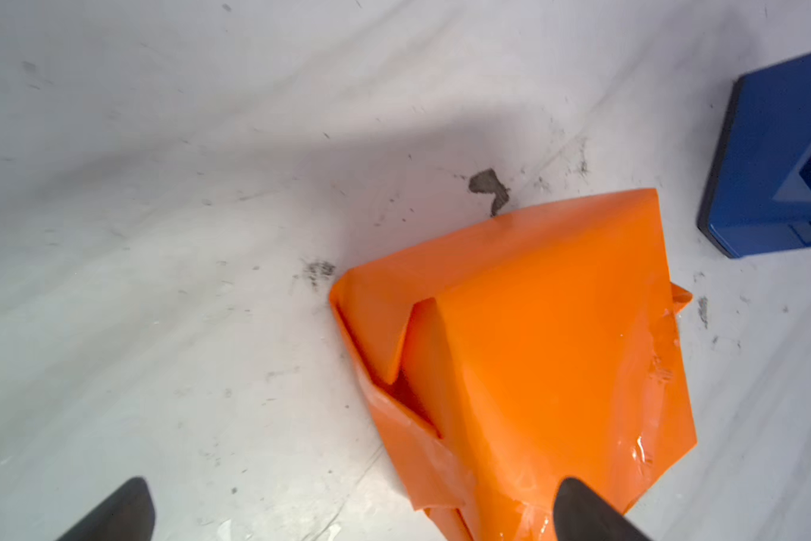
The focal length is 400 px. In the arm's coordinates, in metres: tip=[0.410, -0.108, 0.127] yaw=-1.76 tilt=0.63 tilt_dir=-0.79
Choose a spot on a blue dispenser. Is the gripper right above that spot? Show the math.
Blue dispenser: pixel (773, 152)
Where the gripper would land: (267, 397)
Offset right in the image ≈ 0.393 m
Offset up in the image ≈ 0.150 m
Image right, in the arm's axes = (cos(yaw), sin(yaw)) = (cos(-1.76), sin(-1.76)) = (-0.188, -0.982)
Image up, in the arm's axes = (-sin(yaw), cos(yaw)) = (0.982, -0.188)
Move = offset right * image right + offset up * image up = 0.393 * (-0.188, -0.982) + 0.150 * (0.982, -0.188) = (0.073, -0.414) m
New position = tip + move = (0.410, -0.108) + (0.073, -0.414) = (0.483, -0.522) m
Distance to move = sqrt(0.073^2 + (-0.414)^2) = 0.420 m
Lined up (within 0.02 m)? 0.420 >= 0.02, so no
